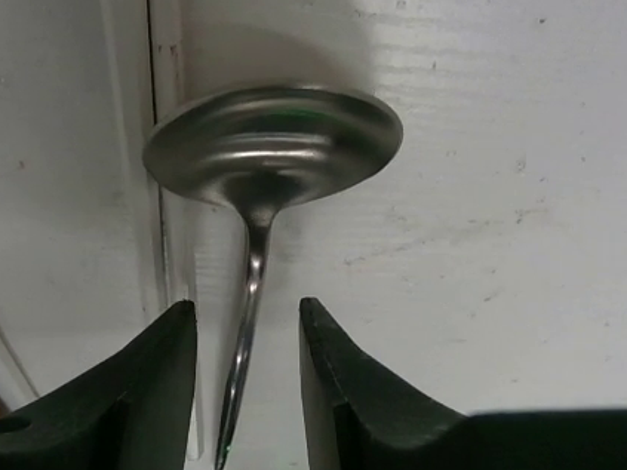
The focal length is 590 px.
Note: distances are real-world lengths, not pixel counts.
> Pixel (455, 237) from pixel (123, 172), distance? No need to be exact.
87 mm
> From where the camera sits, does pixel (116, 33) lie nearer than pixel (123, 172)?
Yep
> Along the viewing direction, how far away is pixel (501, 80)? No need to be exact.
123 mm
> Which one is more in the foreground, pixel (455, 237) or pixel (48, 168)?
Pixel (48, 168)
> Please tell me the depth of pixel (200, 162) as seen from the camera. No need to be exact.
113 mm
> How far would I have to move to get from pixel (501, 80) to pixel (116, 33) in a straight line? No need to be exact.
77 mm
> Need depth of pixel (248, 168) from the camera. No need to be exact.
115 mm
> I'd like to know the distance between pixel (48, 168) and pixel (200, 162). No need to be exact.
38 mm
